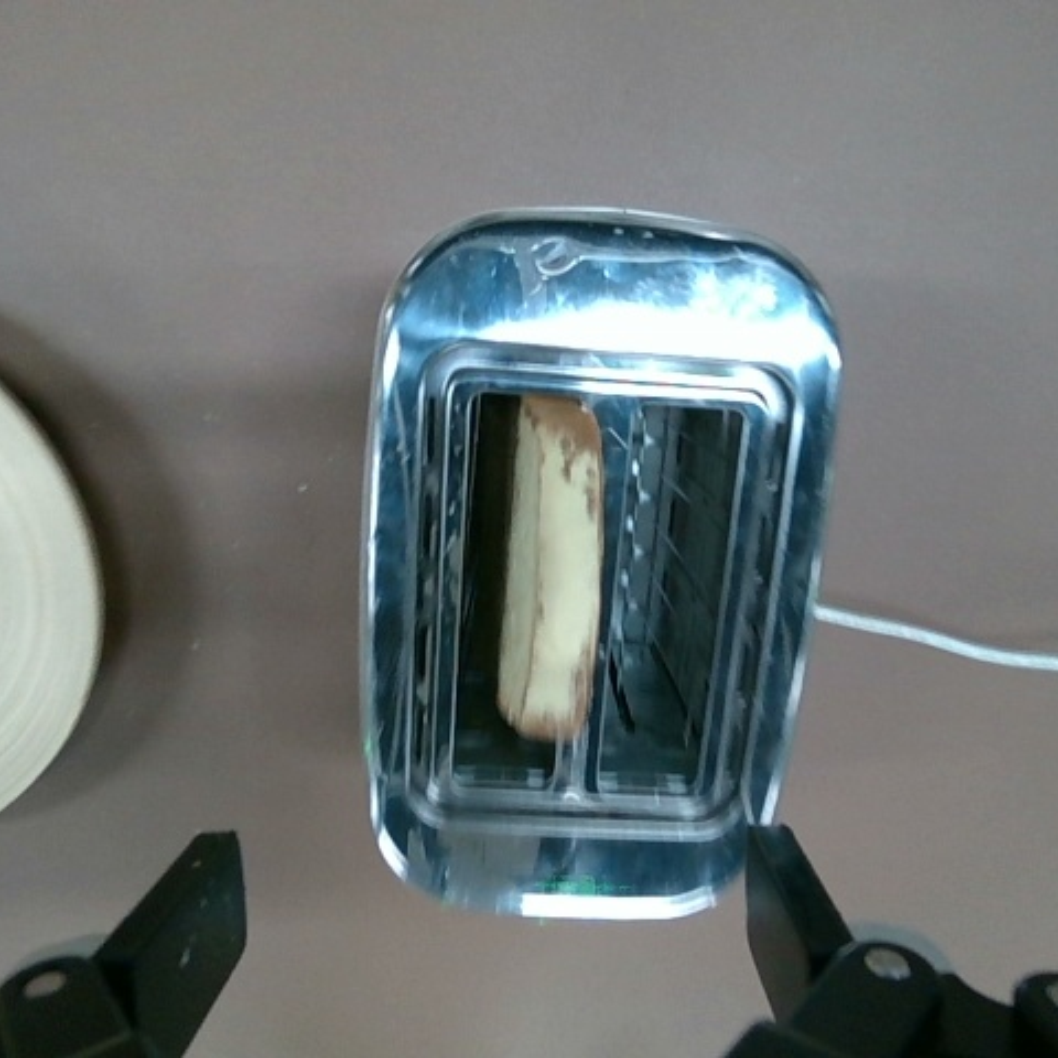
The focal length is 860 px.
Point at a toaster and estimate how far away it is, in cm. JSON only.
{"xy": [675, 329], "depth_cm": 26.7}
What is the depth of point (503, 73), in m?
0.412
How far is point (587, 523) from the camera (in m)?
0.247
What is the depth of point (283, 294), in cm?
43.2
